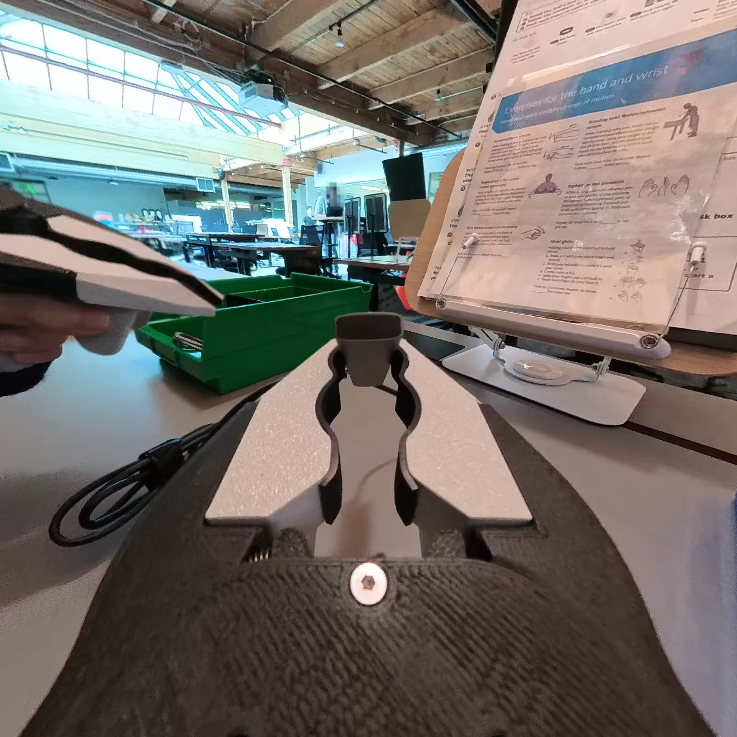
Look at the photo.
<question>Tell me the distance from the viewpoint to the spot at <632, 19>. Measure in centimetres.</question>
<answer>32.6 centimetres</answer>
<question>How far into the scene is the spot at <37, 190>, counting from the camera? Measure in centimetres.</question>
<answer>497.5 centimetres</answer>
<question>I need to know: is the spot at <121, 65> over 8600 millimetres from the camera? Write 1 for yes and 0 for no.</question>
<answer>0</answer>
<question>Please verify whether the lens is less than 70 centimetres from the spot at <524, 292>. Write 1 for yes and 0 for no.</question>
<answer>1</answer>
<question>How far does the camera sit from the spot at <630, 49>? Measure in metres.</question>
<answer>0.313 metres</answer>
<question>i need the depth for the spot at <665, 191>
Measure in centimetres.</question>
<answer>27.6 centimetres</answer>
